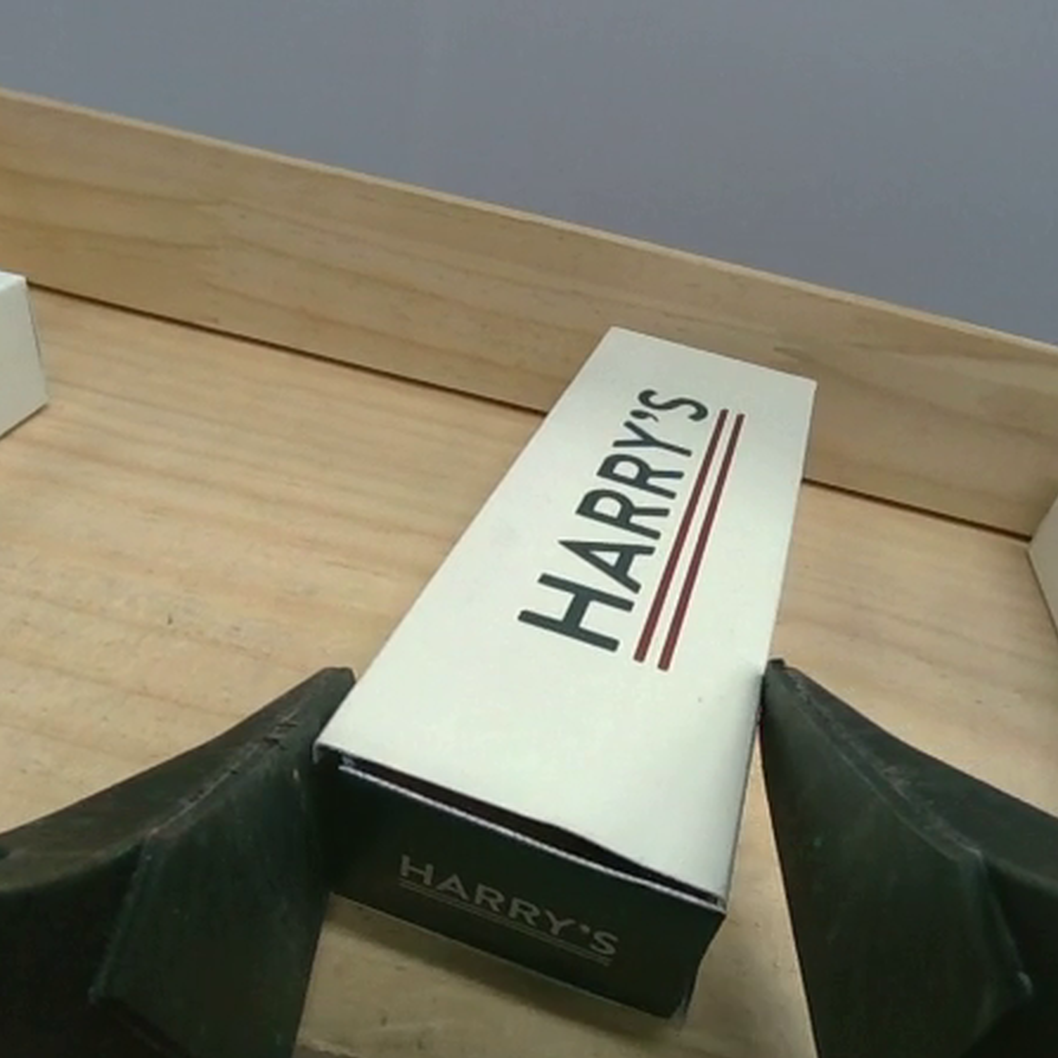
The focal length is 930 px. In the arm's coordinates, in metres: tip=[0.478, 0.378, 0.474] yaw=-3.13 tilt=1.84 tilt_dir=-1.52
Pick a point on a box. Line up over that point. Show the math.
Box: pixel (543, 739)
Going straight down, the gripper lands at: (558, 691)
Error right in the image ~ -0.003 m
Error up in the image ~ -0.022 m
Image right, in the arm's axes = (cos(yaw), sin(yaw)) = (cos(-3.13), sin(-3.13)) = (-1.000, -0.012)
Image up, in the arm's axes = (-sin(yaw), cos(yaw)) = (0.012, -1.000)
Move = error right * image right + error up * image up = -0.003 * (-1.000, -0.012) + (-0.022) * (0.012, -1.000) = (0.003, 0.022) m
New position = tip + move = (0.478, 0.378) + (0.003, 0.022) = (0.481, 0.400) m
Distance to move = sqrt(0.003**2 + 0.022**2) = 0.022 m
Lined up before moving (within 0.02 m)? 0.022 >= 0.02, so no
